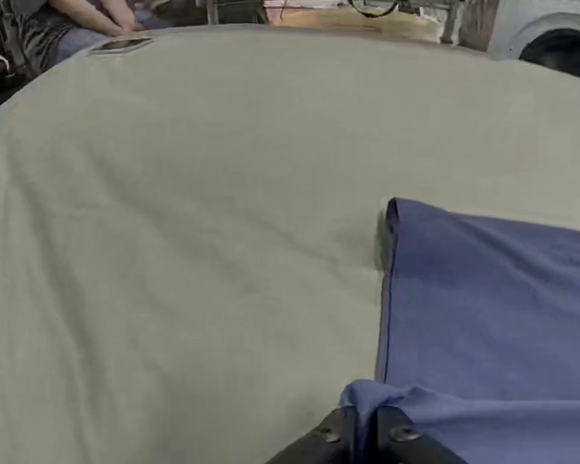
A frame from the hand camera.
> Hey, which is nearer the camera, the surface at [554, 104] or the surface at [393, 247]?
the surface at [393, 247]
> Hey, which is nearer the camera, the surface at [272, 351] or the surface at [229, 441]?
the surface at [229, 441]
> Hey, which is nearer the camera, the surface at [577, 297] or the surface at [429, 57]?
the surface at [577, 297]
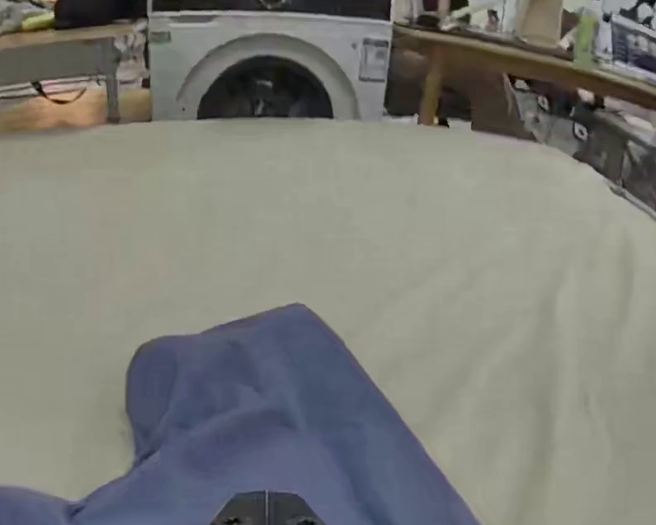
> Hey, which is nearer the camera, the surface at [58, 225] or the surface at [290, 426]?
the surface at [290, 426]
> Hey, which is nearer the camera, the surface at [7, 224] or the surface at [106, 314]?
the surface at [106, 314]
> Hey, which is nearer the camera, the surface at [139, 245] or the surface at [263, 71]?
the surface at [139, 245]
